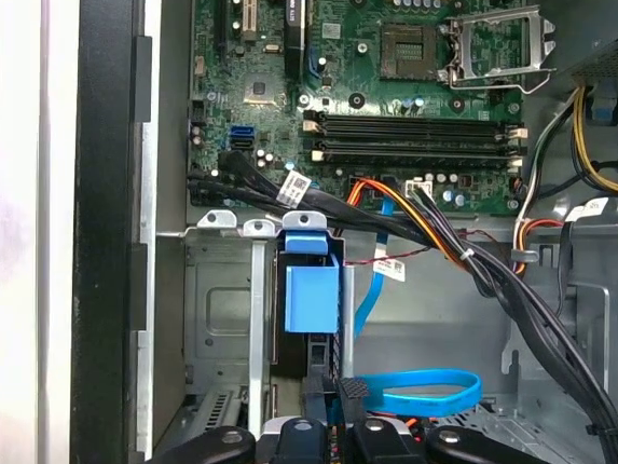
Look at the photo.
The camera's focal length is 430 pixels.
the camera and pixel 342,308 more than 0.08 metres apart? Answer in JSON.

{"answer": true}

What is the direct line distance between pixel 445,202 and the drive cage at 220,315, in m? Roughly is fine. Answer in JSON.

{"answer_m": 0.19}

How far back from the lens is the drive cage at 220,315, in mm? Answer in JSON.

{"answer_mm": 319}

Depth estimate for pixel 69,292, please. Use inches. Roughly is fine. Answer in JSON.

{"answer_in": 13}

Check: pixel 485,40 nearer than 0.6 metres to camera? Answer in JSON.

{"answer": true}

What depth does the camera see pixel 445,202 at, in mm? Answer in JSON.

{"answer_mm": 314}

